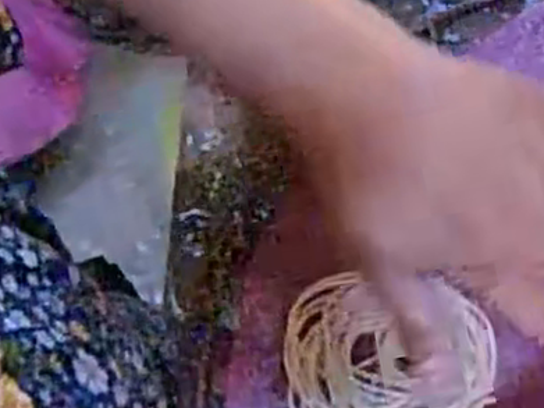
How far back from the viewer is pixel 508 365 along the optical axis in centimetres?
38.5

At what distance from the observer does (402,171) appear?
1.058ft

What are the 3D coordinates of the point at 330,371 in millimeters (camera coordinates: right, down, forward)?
(22, 63, 377)

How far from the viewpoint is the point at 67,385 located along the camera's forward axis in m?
0.315

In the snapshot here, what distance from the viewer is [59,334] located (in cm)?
32.1

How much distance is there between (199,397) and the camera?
1.233 feet

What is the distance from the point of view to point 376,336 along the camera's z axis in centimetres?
38.1

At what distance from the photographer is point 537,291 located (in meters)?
0.335

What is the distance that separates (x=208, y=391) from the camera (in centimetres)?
37.7

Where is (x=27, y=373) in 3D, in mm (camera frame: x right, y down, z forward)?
(-74, 51, 302)

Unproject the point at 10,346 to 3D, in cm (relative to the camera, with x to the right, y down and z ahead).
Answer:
(-7.8, 4.2, 29.8)

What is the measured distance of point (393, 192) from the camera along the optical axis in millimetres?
324
